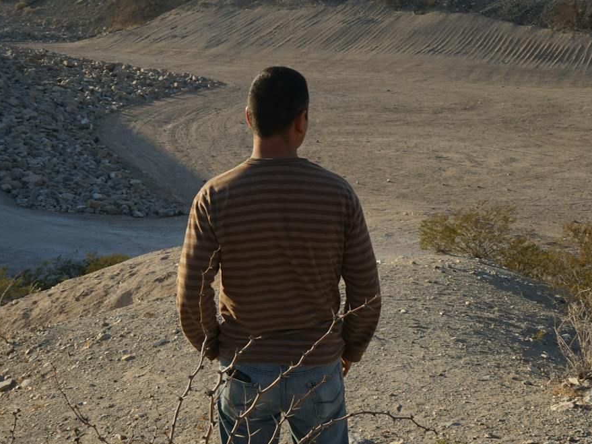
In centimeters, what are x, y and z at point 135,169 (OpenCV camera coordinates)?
(-361, -119, 2125)

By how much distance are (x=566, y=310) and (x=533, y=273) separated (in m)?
1.53

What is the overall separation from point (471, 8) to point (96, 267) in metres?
29.1

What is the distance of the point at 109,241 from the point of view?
15.9m

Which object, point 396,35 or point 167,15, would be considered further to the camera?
point 167,15

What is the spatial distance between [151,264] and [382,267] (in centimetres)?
267

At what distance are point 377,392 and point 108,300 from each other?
428 centimetres

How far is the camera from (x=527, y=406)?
6055 millimetres

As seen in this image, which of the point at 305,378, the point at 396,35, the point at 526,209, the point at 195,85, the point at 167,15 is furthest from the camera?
the point at 167,15

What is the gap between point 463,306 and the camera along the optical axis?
839 cm

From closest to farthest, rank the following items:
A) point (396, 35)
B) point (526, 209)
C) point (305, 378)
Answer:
point (305, 378) < point (526, 209) < point (396, 35)

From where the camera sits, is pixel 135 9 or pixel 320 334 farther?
pixel 135 9

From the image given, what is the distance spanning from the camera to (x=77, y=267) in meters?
13.5

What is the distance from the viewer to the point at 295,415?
3.46 meters

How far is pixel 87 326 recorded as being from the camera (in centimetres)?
866

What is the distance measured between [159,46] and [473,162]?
22695 mm

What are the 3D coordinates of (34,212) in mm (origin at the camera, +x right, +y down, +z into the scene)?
(-4900, -182, 17827)

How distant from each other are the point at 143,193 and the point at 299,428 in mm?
16246

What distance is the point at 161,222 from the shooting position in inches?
695

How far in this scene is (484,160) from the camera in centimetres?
2235

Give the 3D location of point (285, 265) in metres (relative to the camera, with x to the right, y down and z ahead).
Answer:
(-0.04, 0.16, 3.36)

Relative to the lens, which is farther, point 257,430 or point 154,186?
point 154,186

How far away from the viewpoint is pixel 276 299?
339 centimetres
